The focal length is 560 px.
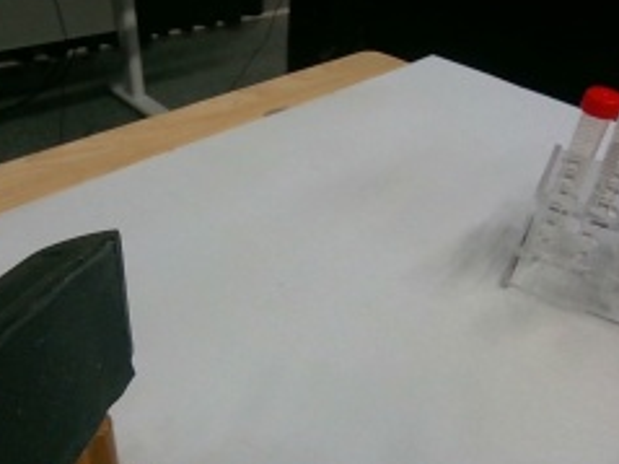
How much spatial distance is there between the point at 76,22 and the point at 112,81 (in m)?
0.36

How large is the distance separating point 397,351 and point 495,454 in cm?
7.6

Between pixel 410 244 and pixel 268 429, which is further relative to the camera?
pixel 410 244

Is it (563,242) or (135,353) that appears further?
(563,242)

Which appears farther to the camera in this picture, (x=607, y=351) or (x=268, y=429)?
(x=607, y=351)

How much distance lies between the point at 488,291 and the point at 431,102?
0.29 meters

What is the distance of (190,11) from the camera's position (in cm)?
242.5

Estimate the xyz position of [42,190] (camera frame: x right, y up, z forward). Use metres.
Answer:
(-0.208, 0.032, 0.454)

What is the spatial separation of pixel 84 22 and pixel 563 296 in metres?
1.73

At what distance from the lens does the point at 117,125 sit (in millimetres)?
1794

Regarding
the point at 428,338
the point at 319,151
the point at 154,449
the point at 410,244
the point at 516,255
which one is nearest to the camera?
the point at 154,449

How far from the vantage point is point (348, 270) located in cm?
37.0

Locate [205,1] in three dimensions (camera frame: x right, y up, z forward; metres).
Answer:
(-0.442, 0.993, 2.454)

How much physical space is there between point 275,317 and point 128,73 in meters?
1.70

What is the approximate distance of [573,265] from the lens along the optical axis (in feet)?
1.10

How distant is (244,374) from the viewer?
0.30 metres

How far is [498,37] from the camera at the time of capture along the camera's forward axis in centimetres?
114.9

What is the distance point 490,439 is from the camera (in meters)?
0.27

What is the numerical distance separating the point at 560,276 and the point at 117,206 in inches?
12.02

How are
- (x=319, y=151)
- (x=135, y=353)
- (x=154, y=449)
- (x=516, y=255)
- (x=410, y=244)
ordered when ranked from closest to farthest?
(x=154, y=449) < (x=135, y=353) < (x=516, y=255) < (x=410, y=244) < (x=319, y=151)

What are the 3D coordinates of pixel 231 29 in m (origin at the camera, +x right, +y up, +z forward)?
(-0.352, 0.927, 2.609)

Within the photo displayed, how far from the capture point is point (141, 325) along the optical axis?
0.32 metres

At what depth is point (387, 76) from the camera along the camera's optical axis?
2.120 feet
